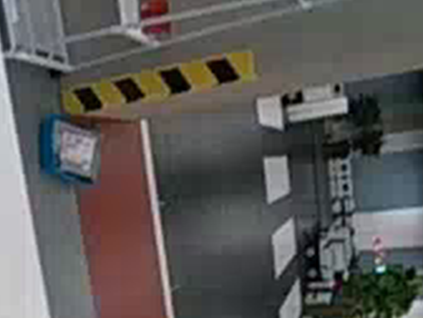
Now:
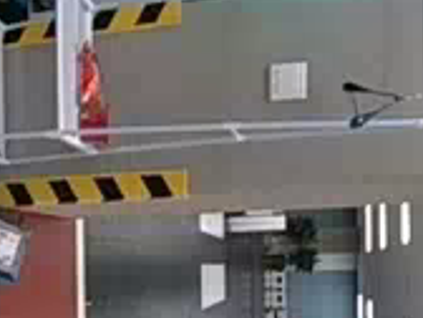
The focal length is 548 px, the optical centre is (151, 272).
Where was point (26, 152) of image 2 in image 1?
[89, 54]
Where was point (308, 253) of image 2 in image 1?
[373, 136]
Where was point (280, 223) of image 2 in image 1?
[342, 105]
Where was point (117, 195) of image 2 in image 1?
[183, 86]
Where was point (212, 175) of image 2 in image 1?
[278, 51]
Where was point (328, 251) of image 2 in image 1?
[395, 130]
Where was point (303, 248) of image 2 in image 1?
[367, 131]
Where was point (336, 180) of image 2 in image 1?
[411, 35]
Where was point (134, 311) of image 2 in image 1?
[204, 209]
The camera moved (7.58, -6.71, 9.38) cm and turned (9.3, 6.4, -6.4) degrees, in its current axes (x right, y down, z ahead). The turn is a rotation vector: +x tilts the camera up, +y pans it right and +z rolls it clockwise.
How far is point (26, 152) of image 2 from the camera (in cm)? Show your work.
Match in image 1: (89, 54)
Lens distortion: small
Without the rotation = (89, 54) rotated by (-9.3, -6.4, 6.4) degrees = (50, 140)
Parallax in x = 50 − 26 = 24 px
Pixels from centre = 50 − 151 = -101 px
Depth = (focal length × move right − pixels from centre × move ahead) / parallax = (548 × 7.58 − (-101) × 9.38) / 24 = (4153.84 − (-947.38)) / 24 = 5101.22 / 24 = 212.6 cm
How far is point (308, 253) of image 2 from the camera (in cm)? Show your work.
Match in image 1: (373, 136)
Lens distortion: small
Without the rotation = (373, 136) rotated by (-9.3, -6.4, 6.4) degrees = (308, 251)
Parallax in y = 251 − 253 = -2 px, too small to triangulate
Depth ≈ 1379.8 cm
